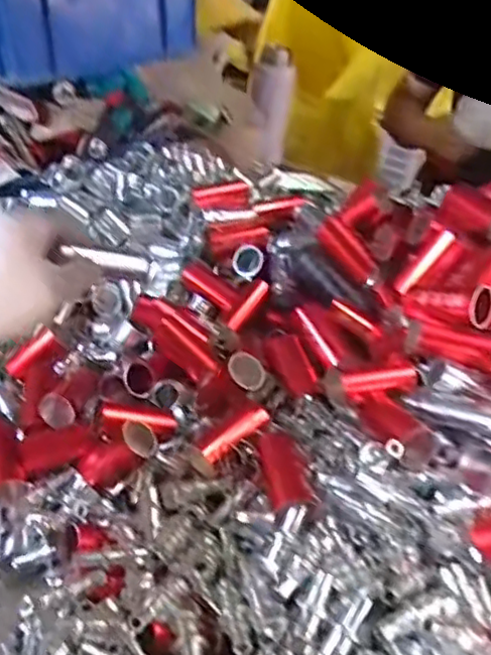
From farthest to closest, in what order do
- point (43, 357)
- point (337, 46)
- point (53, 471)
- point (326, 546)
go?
1. point (337, 46)
2. point (43, 357)
3. point (53, 471)
4. point (326, 546)

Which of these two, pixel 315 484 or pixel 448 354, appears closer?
pixel 315 484

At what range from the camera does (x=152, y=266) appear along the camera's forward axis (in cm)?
72.3

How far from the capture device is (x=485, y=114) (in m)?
1.273

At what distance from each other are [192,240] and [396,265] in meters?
0.222

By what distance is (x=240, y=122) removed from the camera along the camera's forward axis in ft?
3.616

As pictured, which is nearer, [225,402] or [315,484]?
[315,484]

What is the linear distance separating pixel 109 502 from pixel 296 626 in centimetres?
17.7

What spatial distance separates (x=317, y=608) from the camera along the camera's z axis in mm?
385

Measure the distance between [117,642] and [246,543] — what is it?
0.366 feet

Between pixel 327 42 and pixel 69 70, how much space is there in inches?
44.75

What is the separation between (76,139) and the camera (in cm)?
90.3

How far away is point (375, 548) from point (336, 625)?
5.8cm

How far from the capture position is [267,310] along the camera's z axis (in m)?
0.663

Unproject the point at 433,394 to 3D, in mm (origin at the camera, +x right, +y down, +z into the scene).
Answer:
(142, 52, 507)

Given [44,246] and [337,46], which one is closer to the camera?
[44,246]

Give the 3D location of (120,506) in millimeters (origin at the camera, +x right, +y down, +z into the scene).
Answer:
(-97, 139, 488)

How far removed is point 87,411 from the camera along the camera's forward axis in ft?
1.726

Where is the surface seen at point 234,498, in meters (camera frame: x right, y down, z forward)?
(-0.008, 0.125, 0.465)

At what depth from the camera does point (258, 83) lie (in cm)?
122.8

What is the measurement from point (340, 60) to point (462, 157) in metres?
0.540

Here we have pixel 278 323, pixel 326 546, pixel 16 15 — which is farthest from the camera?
pixel 16 15

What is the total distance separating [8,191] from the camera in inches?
29.30
